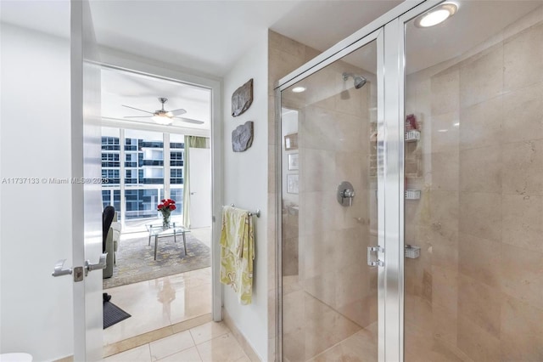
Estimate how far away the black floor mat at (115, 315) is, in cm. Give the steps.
Edge pixels: (103, 315), (131, 316)
True size ≈ 27.0 cm
Apparent size = √((131 - 103)² + (316 - 315)²) = 28 px
Focal length ≈ 230 px
Depth = focal length × true size / apparent size = 230 × 27.0 / 28 = 221.8 cm
